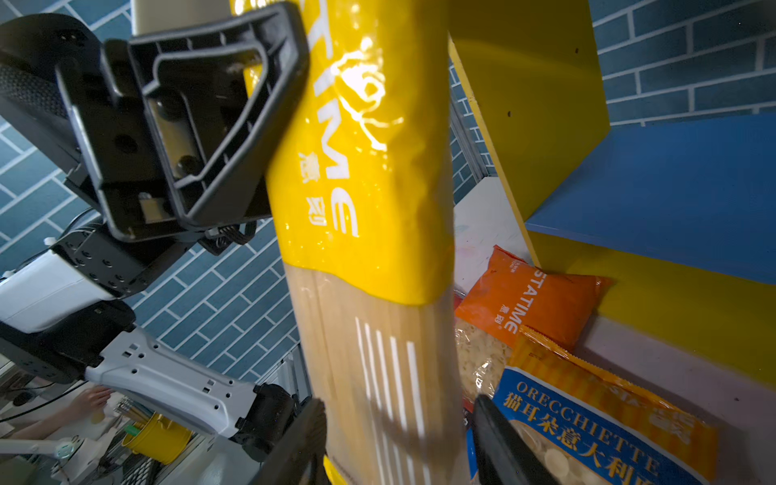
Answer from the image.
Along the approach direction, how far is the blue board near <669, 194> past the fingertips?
Roughly 21.0 cm ahead of the tips.
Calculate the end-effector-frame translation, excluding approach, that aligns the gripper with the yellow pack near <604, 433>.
That's 19.0 cm right and 15.7 cm down.
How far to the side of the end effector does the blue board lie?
Looks like 28.4 cm right.
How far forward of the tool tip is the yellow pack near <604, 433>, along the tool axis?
8.6 cm forward.
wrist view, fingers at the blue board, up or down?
Up, as the camera sees it.
